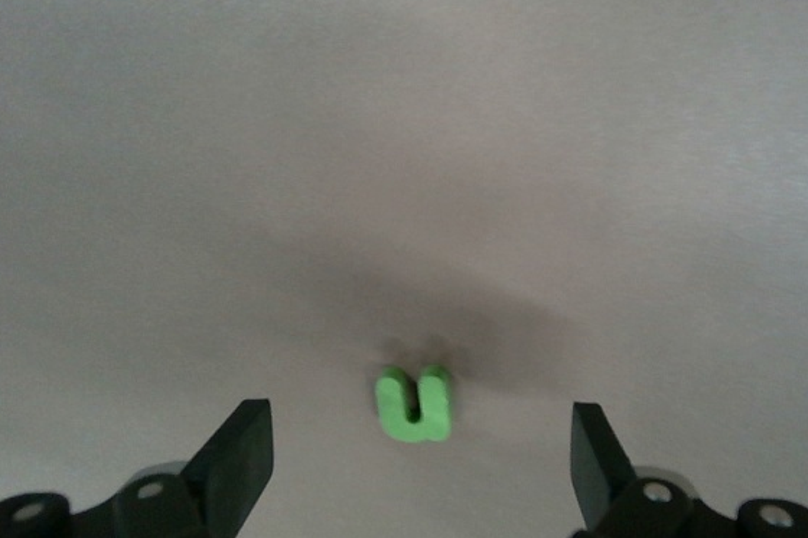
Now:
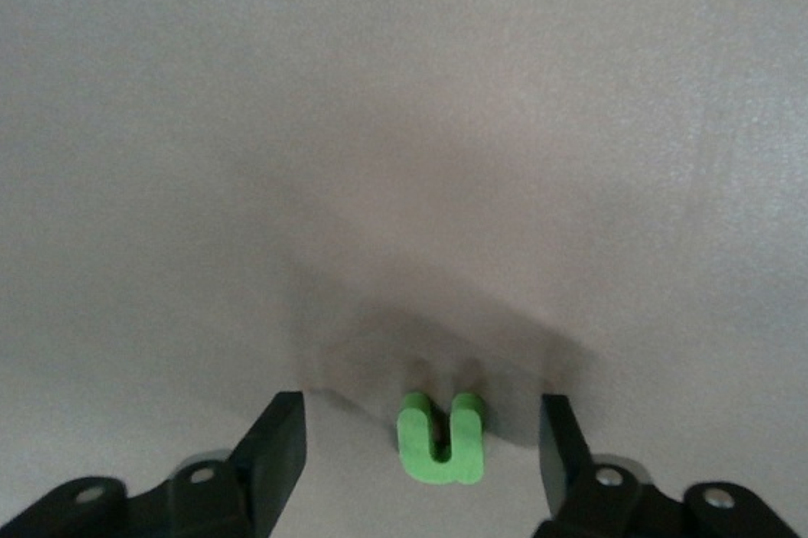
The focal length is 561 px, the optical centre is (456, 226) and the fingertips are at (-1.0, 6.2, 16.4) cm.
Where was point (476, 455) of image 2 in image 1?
[444, 416]
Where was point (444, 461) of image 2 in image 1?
[416, 422]
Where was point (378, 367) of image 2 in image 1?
[356, 341]
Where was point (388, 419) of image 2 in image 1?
[368, 385]
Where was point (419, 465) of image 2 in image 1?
[395, 426]
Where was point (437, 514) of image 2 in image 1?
[411, 466]
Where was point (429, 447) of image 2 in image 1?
[403, 411]
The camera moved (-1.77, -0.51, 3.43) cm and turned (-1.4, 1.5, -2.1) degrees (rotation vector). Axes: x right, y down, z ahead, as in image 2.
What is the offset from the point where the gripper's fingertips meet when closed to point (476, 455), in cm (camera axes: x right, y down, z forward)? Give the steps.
Same point in image 1: (444, 416)
Lens distortion: small
Corrected for the turn = (444, 416) rotated by (1.4, -1.5, 2.1) degrees = (423, 400)
Disparity in y = 400 − 455 = -55 px
Pixels from centre = 400 − 226 = 174 px
Depth = (focal length × move down − pixels from centre × move ahead) / disparity = (561 × (-0.51) − 174 × 3.43) / (-55) = (-286.11 − 596.82) / (-55) = -882.93 / (-55) = 16.1 cm
Right of the camera = (x − centre x) × depth / focal length = (476 − 456) × 16.1 / 561 = 0.6 cm
Down from the camera = (y − centre y) × depth / focal length = (455 − 226) × 16.1 / 561 = 6.6 cm
From the fingertips = (right, down, depth) − fingertips = (0.6, 6.6, 16.1) − (-1.0, 6.2, 16.4) = (1.6, 0.4, -0.3) cm
If I closed now, would that point be between the fingertips? yes
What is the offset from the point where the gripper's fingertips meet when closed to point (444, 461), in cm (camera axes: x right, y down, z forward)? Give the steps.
Same point in image 1: (416, 422)
Lens distortion: small
Corrected for the turn = (416, 422) rotated by (1.4, -1.5, 2.1) degrees = (395, 405)
Disparity in y = 405 − 461 = -56 px
Pixels from centre = 405 − 226 = 179 px
Depth = (focal length × move down − pixels from centre × move ahead) / disparity = (561 × (-0.51) − 179 × 3.43) / (-56) = (-286.11 − 613.97) / (-56) = -900.08 / (-56) = 16.1 cm
Right of the camera = (x − centre x) × depth / focal length = (444 − 456) × 16.1 / 561 = -0.3 cm
Down from the camera = (y − centre y) × depth / focal length = (461 − 226) × 16.1 / 561 = 6.7 cm
From the fingertips = (right, down, depth) − fingertips = (-0.3, 6.7, 16.1) − (-1.0, 6.2, 16.4) = (0.7, 0.5, -0.3) cm
If I closed now, would that point be between the fingertips? yes
